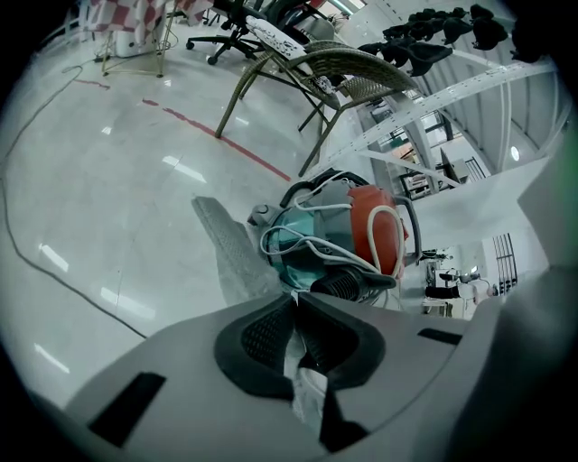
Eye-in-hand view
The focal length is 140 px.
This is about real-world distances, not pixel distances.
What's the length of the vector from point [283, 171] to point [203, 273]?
About 558 millimetres.
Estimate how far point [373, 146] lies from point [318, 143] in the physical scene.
About 1044 millimetres.
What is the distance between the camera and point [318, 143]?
About 558 millimetres.
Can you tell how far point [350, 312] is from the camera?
About 70 millimetres.
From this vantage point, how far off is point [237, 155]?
About 513 millimetres.
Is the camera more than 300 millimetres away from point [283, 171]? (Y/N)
Y.
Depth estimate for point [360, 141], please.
About 442 millimetres.
